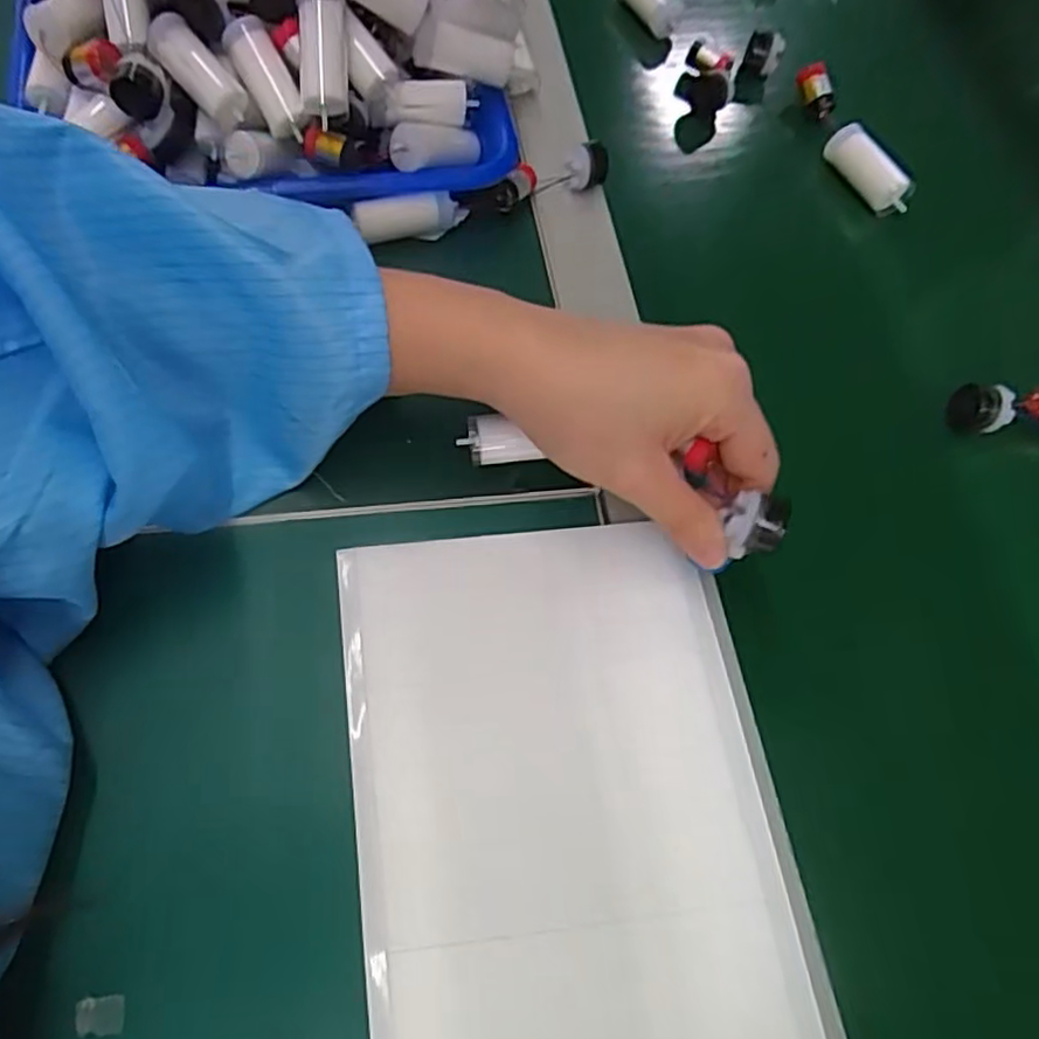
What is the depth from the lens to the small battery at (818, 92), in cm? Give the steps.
Edges: (807, 65), (825, 120)
Real span parallel to the image plane ≈ 3.5 cm
Apparent span = √((825 − 807)² + (120 − 65)²) = 58 px
Focal length ≈ 740 px
Depth = focal length × real span / apparent span = 740 × 3.5 / 58 = 44.7 cm
